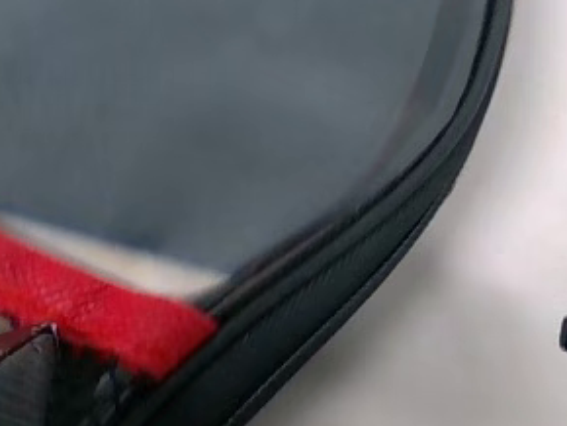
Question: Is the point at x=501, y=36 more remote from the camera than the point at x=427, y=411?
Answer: yes

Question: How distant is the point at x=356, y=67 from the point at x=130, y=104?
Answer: 4.0 centimeters

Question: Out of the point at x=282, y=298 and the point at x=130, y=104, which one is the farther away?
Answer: the point at x=130, y=104

